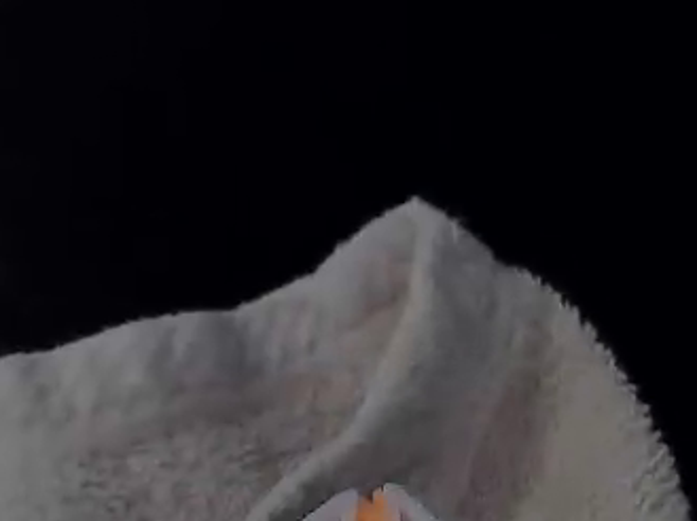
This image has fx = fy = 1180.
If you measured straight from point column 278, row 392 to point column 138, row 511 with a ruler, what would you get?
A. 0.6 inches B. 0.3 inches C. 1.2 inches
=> C
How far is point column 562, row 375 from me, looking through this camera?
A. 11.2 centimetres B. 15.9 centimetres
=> B
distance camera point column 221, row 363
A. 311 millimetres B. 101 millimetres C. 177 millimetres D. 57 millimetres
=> C
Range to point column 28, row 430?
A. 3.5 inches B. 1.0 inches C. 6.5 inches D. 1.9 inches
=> C
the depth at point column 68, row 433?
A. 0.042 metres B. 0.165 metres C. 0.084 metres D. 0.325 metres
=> B
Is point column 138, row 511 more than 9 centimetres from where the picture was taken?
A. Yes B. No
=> A
